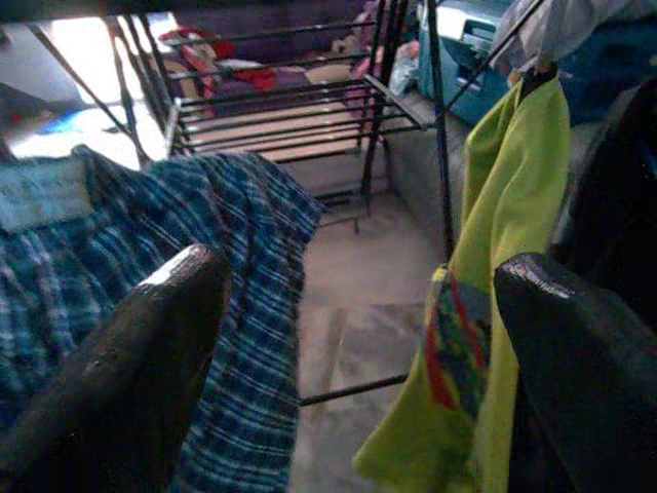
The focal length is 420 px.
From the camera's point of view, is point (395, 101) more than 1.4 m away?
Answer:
No.
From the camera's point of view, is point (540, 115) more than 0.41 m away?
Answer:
No.
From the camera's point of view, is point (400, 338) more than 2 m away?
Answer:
No.
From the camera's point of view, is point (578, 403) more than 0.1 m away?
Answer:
No.
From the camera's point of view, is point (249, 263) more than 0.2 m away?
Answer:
Yes.
